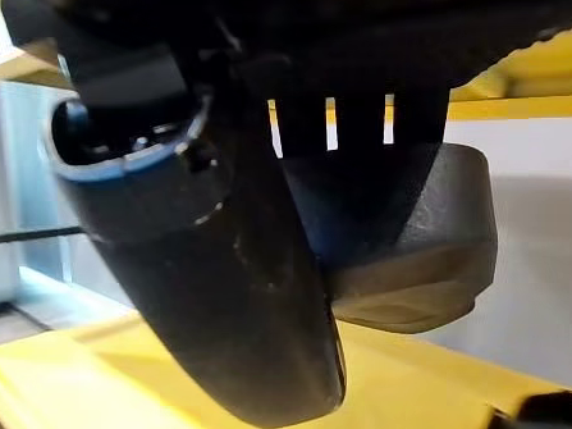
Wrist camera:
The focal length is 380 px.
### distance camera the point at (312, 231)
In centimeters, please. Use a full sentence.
The z-distance from the camera to the point at (312, 231) is 9 centimeters.

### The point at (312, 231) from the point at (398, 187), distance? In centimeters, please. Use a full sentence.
Measured in 3D, the distance from the point at (312, 231) to the point at (398, 187) is 2 centimeters.

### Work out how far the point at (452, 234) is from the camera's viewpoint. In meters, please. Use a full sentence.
The point at (452, 234) lies at roughly 0.08 meters from the camera.

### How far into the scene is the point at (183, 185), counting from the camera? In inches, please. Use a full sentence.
Measured from the camera, the point at (183, 185) is 2 inches away.

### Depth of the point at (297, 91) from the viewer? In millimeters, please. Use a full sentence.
The range from the camera to the point at (297, 91) is 62 millimeters.

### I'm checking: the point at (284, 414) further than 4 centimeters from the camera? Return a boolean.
true

